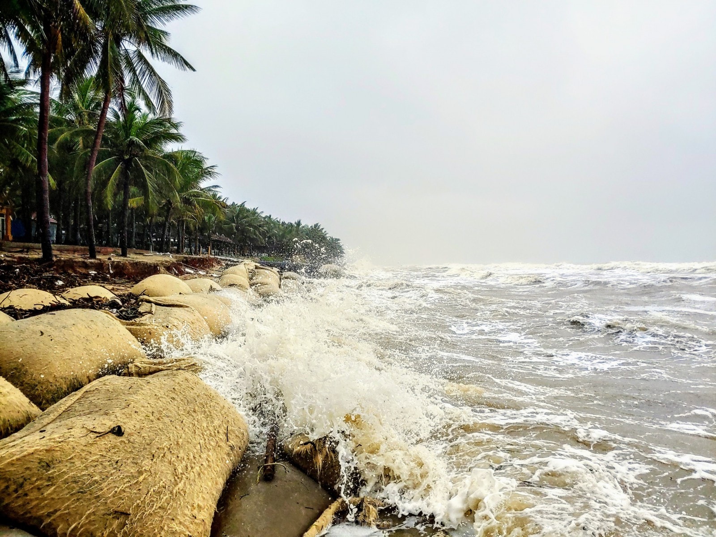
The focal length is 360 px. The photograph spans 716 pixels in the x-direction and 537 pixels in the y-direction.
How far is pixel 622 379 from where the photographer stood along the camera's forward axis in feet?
15.7

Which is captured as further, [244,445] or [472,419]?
[472,419]

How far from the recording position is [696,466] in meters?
2.76

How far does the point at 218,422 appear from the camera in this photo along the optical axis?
2256mm

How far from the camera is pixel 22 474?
53.0 inches

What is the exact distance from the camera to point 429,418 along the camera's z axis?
3332 millimetres

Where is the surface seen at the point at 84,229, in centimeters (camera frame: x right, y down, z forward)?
(-2327, -330, 3100)

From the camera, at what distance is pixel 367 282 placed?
20719 mm

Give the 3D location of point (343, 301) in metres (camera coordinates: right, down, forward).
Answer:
(-0.40, 0.94, 10.23)

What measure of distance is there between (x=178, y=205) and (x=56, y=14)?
607 inches

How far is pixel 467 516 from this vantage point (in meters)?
2.14

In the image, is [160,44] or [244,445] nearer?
[244,445]

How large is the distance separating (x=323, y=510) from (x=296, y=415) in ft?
2.57

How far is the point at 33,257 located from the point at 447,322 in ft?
36.7

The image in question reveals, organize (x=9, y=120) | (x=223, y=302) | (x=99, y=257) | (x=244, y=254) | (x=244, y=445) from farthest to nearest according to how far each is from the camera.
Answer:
1. (x=244, y=254)
2. (x=9, y=120)
3. (x=99, y=257)
4. (x=223, y=302)
5. (x=244, y=445)

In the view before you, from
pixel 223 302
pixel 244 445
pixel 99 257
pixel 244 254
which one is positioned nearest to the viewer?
pixel 244 445

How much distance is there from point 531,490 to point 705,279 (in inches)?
676

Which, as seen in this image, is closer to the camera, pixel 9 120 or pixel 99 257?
pixel 99 257

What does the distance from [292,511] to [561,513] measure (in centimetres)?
155

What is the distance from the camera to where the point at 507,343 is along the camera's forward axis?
22.2 feet

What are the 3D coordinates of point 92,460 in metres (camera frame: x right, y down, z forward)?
(-1.08, 0.78, 1.48)

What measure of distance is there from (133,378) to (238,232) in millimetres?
47227

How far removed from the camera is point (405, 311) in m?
10.4
